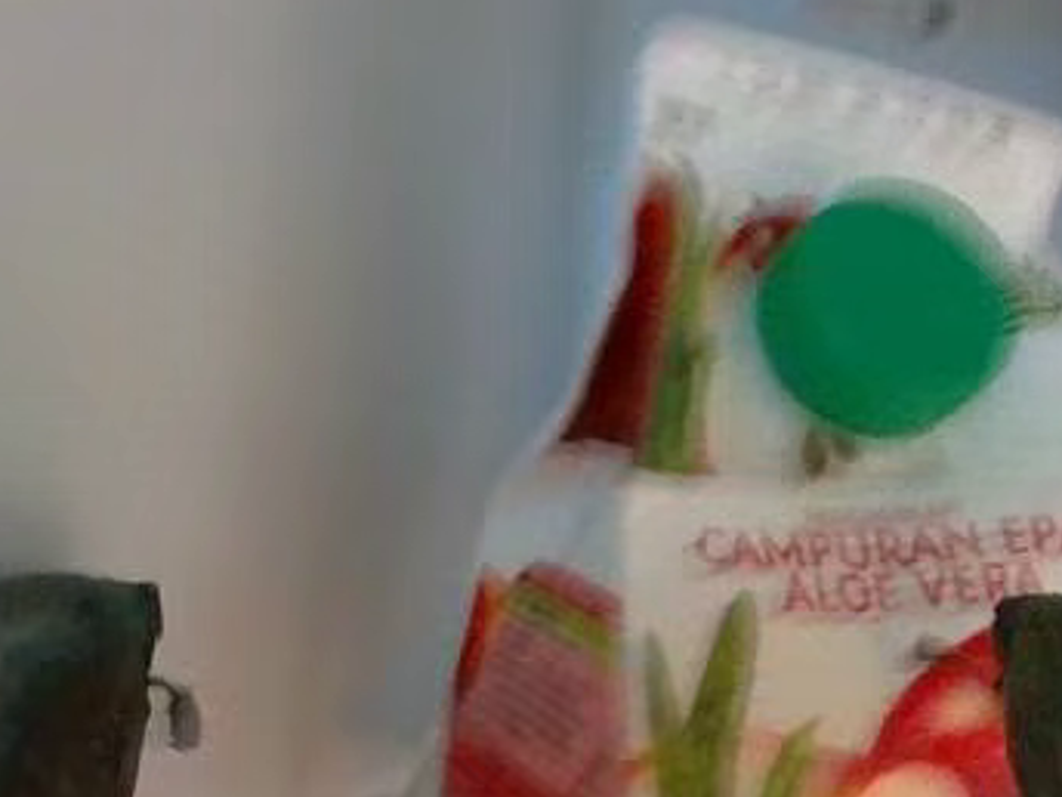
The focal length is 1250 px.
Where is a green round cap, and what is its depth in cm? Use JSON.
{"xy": [887, 313], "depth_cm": 13.4}
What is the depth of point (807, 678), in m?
0.133
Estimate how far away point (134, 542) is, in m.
0.109
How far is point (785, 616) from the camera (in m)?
0.133
